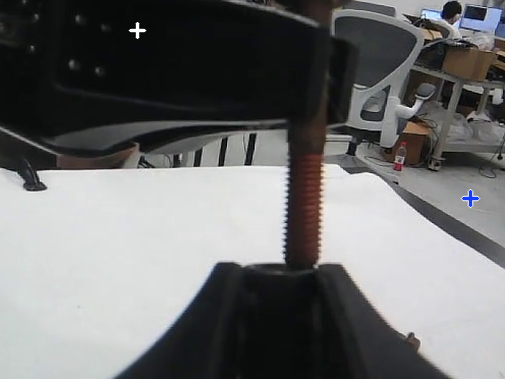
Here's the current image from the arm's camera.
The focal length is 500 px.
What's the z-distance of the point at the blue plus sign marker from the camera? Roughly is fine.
306 cm
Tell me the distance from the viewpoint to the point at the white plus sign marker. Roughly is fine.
12 cm
